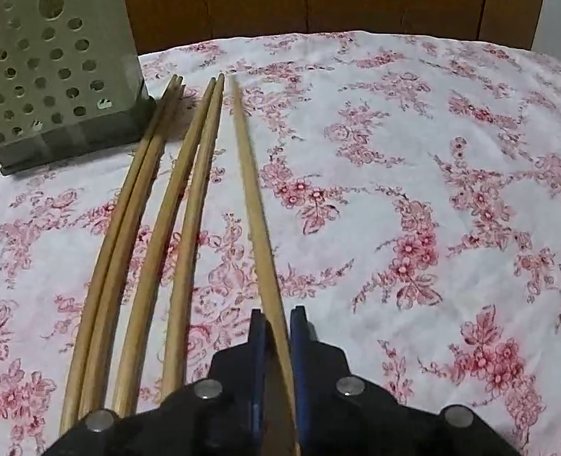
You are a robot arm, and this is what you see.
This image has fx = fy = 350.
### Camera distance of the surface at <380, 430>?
From where the picture was taken, the surface at <380, 430> is about 6.5 cm away.

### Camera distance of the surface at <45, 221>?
From where the picture was taken, the surface at <45, 221> is about 17.3 cm away.

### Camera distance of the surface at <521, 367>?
From where the picture was taken, the surface at <521, 367> is about 11.0 cm away.

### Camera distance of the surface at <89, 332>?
From where the picture was taken, the surface at <89, 332> is about 12.7 cm away.

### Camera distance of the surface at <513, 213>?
From where the picture was taken, the surface at <513, 213> is about 16.1 cm away.

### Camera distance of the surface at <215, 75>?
From where the picture was taken, the surface at <215, 75> is about 26.8 cm away.

